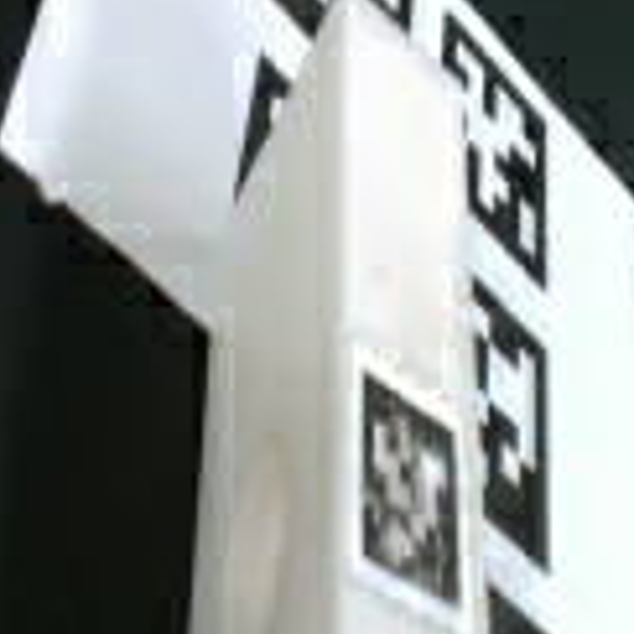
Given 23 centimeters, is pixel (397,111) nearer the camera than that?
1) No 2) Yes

2

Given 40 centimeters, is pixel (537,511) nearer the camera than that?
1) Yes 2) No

1

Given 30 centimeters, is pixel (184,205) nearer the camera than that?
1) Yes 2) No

1

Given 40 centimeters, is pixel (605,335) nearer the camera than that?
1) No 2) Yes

2

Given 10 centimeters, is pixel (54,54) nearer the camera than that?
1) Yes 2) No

2

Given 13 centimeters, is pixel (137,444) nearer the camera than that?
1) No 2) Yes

1

